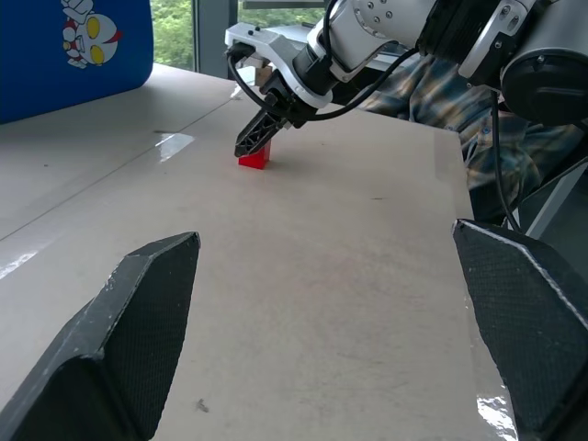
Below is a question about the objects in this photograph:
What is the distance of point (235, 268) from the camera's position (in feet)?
0.906

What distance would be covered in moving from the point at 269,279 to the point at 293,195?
0.123 m

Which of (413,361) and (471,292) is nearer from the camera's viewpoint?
(471,292)

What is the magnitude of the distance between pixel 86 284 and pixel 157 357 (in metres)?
0.210

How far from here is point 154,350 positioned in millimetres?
72

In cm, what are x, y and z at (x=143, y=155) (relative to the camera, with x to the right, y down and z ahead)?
(-16.2, -7.2, 39.3)

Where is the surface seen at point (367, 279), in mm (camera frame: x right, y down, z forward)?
(58, 45, 285)

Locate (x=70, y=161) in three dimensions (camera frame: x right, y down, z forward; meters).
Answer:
(-0.226, -0.062, 0.364)

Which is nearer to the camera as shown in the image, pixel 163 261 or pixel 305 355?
pixel 163 261

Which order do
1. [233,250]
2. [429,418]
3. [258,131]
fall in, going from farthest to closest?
[258,131]
[233,250]
[429,418]

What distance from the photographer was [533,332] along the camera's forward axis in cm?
6.8

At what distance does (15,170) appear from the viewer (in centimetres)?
34.0

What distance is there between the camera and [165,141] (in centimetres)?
42.4

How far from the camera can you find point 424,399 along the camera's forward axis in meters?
0.209

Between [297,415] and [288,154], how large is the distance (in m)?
0.306

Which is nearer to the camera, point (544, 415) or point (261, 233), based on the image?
point (544, 415)

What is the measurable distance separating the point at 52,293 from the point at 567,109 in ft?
1.204

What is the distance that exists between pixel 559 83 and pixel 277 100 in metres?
0.218

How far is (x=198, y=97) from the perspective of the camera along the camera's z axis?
55.0 centimetres

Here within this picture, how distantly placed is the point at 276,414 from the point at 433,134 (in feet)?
1.655

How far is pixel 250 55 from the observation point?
340mm

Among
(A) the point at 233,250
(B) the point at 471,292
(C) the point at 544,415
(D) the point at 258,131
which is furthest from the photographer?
(D) the point at 258,131

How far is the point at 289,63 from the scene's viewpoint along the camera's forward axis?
0.328m
